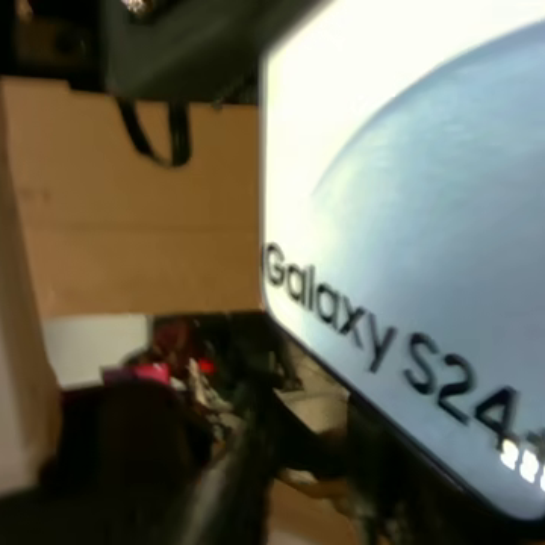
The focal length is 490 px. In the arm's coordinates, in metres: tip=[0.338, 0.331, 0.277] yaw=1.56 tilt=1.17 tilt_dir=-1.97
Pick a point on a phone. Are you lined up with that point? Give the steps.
Phone: pixel (453, 333)
Spot straight below the gripper: right of the image
Offset right in the image ≈ 0.035 m (measured in the arm's xy plane; from this camera angle, the point appears left of the landing spot)
Offset up in the image ≈ 0.029 m
Image right, in the arm's axes = (cos(yaw), sin(yaw)) = (cos(1.56), sin(1.56)) = (0.011, 1.000)
Image up, in the arm's axes = (-sin(yaw), cos(yaw)) = (-1.000, 0.011)
Move = offset right · image right + offset up · image up = 0.035 · (0.011, 1.000) + 0.029 · (-1.000, 0.011) = (-0.029, 0.035) m
Target = tip + move = (0.338, 0.331) + (-0.029, 0.035) = (0.309, 0.366) m
Length of the move = √((-0.029)² + 0.035²) = 0.045 m
Lined up (within 0.02 m)? 0.045 ≥ 0.02, so no
